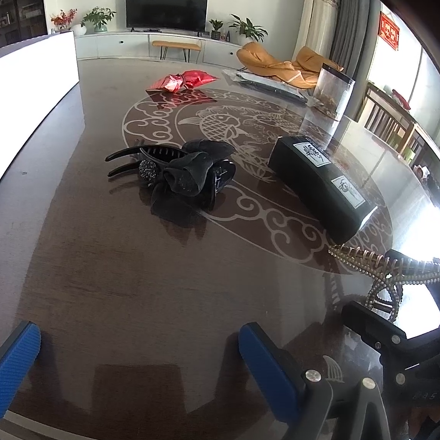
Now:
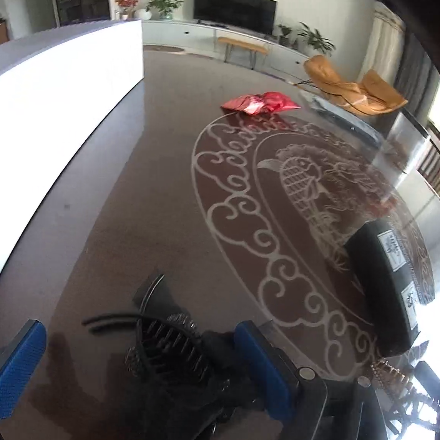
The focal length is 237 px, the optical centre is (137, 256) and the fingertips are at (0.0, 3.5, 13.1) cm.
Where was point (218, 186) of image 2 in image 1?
[145, 139]
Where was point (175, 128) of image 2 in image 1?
[108, 112]
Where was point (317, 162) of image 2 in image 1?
[236, 115]
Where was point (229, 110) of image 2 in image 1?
[154, 91]
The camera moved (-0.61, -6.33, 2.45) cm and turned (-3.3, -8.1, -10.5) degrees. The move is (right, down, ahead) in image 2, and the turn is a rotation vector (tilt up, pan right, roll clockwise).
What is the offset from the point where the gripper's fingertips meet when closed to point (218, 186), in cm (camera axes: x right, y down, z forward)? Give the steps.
In image 1: (145, 139)
Lens distortion: too large to triangulate
Depth by eye ≈ 17.4 cm
Right of the camera ≈ 6.4 cm
Down from the camera ≈ -5.5 cm
Offset = (right, down, depth) − fingertips = (6.4, -5.5, 17.4) − (0.0, 3.5, 13.1) = (6.4, -9.0, 4.3) cm
Between the fingers? no
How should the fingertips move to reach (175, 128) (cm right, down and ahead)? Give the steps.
In image 1: (108, 112)
Lens distortion: too large to triangulate
Depth by eye ≈ 21.4 cm
Right of the camera ≈ 3.8 cm
Down from the camera ≈ -13.0 cm
Offset = (right, down, depth) − fingertips = (3.8, -13.0, 21.4) − (0.0, 3.5, 13.1) = (3.8, -16.5, 8.3) cm
Between the fingers? no
